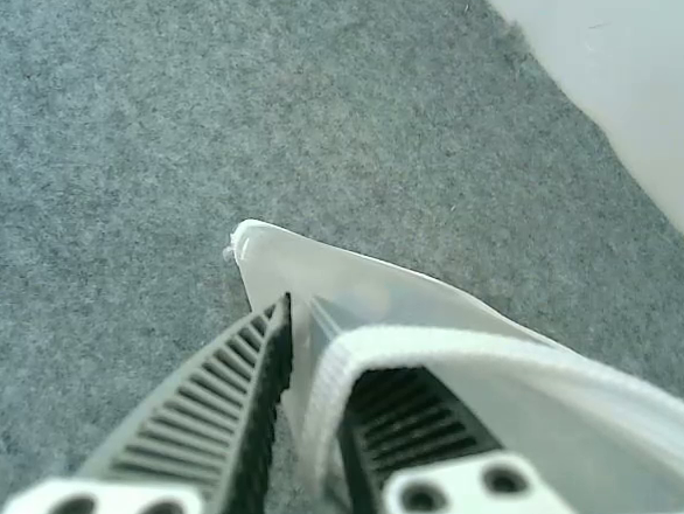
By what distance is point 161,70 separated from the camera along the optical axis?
0.336m

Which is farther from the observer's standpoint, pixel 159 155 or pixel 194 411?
pixel 159 155

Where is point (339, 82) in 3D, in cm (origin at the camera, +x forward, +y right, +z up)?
(38.0, -0.2, 12.6)

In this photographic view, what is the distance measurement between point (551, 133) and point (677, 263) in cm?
14.4

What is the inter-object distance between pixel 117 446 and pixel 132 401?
7.99 inches

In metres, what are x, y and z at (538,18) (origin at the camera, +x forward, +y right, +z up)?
(0.443, 0.166, 0.201)

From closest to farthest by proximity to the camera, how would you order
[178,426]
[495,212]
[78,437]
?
[178,426]
[78,437]
[495,212]

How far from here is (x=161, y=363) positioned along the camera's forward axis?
0.280m

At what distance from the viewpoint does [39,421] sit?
10.18 inches

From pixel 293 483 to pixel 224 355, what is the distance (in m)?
0.190

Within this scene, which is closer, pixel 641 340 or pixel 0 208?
pixel 0 208

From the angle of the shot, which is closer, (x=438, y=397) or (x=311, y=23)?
(x=438, y=397)

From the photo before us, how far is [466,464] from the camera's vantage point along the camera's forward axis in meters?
0.078

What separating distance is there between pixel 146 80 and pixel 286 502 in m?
0.260

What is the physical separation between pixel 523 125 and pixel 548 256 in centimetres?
10.9

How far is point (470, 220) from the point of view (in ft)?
1.230

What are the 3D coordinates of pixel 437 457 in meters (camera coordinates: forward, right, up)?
(0.086, 0.016, -0.033)

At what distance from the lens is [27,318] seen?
0.270 meters

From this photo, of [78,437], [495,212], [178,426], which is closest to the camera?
[178,426]

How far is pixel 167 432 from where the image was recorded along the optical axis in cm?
8.9

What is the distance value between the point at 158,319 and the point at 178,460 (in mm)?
215

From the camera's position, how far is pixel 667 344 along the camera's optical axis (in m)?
0.392

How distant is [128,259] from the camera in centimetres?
29.4
